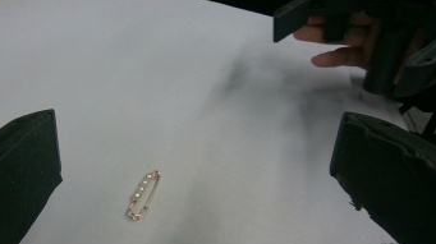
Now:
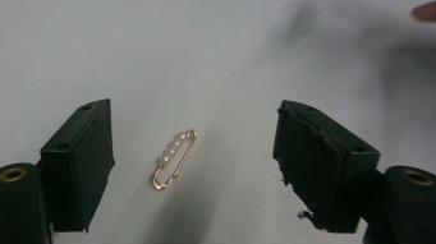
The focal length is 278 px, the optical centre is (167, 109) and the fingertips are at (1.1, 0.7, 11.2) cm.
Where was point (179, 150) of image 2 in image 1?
[148, 187]
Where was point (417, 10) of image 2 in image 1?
[314, 59]
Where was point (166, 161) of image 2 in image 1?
[138, 197]
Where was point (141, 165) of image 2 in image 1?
[118, 203]
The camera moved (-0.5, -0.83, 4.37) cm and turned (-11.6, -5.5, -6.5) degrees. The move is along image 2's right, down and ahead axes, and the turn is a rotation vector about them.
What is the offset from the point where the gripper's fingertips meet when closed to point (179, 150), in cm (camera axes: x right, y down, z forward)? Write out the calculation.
In image 1: (148, 187)
Lens distortion: small
Without the rotation = (148, 187) rotated by (11.6, 5.5, 6.5) degrees = (170, 128)
Parallax in y = 128 − 150 = -22 px
Pixels from centre = 128 − 109 = 19 px
Depth = (focal length × move down − pixels from centre × move ahead) ÷ parallax = (278 × (-0.83) − 19 × 4.37) ÷ (-22) = (-230.74 − 83.03) ÷ (-22) = -313.77 ÷ (-22) = 14.3 cm
Right of the camera = (x − centre x) × depth ÷ focal length = (179 − 167) × 14.3 ÷ 278 = 0.6 cm
Down from the camera = (y − centre y) × depth ÷ focal length = (150 − 109) × 14.3 ÷ 278 = 2.1 cm
Offset = (right, down, depth) − fingertips = (0.6, 2.1, 14.3) − (1.1, 0.7, 11.2) = (-0.5, 1.4, 3.1) cm
Between the fingers? no
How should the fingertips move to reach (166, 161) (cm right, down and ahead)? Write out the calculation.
In image 1: (138, 197)
Lens distortion: small
Without the rotation = (138, 197) rotated by (11.6, 5.5, 6.5) degrees = (159, 136)
Parallax in y = 136 − 161 = -25 px
Pixels from centre = 136 − 109 = 27 px
Depth = (focal length × move down − pixels from centre × move ahead) ÷ parallax = (278 × (-0.83) − 27 × 4.37) ÷ (-25) = (-230.74 − 117.99) ÷ (-25) = -348.73 ÷ (-25) = 13.9 cm
Right of the camera = (x − centre x) × depth ÷ focal length = (166 − 167) × 13.9 ÷ 278 = -0.1 cm
Down from the camera = (y − centre y) × depth ÷ focal length = (161 − 109) × 13.9 ÷ 278 = 2.6 cm
Offset = (right, down, depth) − fingertips = (-0.1, 2.6, 13.9) − (1.1, 0.7, 11.2) = (-1.2, 1.9, 2.7) cm
Between the fingers? no
